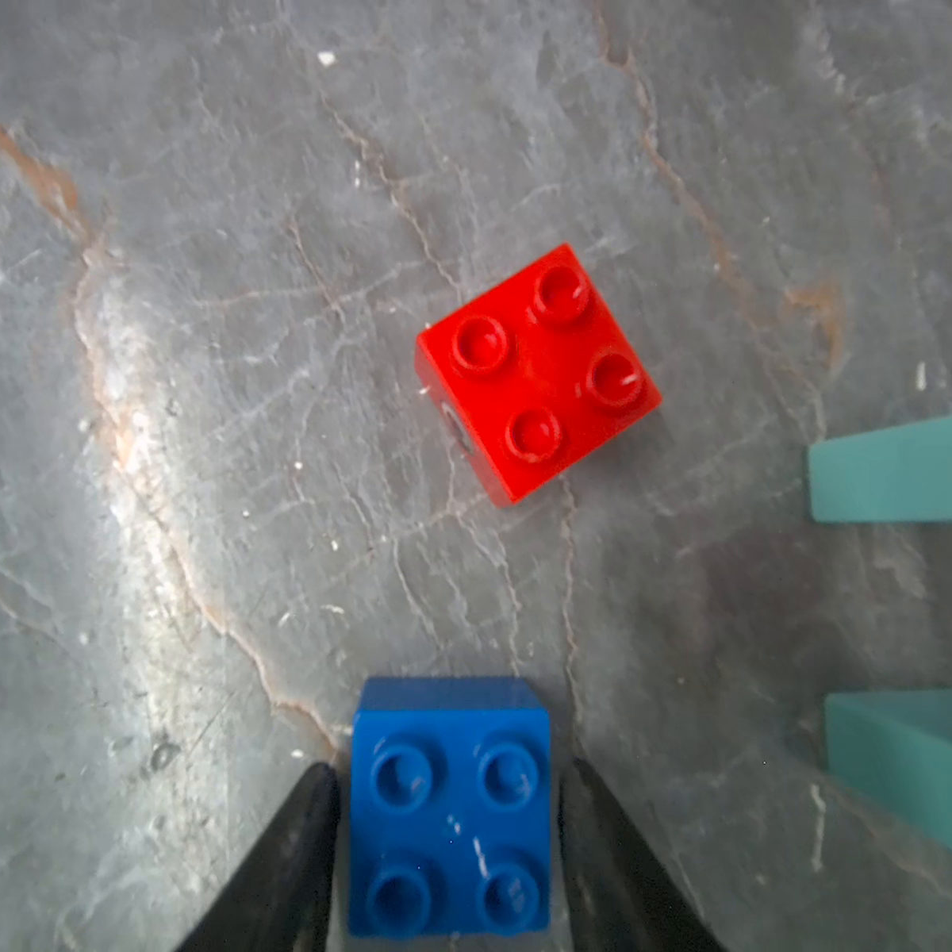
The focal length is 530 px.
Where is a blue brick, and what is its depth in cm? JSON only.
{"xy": [451, 738], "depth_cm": 8.3}
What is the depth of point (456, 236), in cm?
11.2
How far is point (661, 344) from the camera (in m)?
0.113
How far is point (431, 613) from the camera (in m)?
0.105
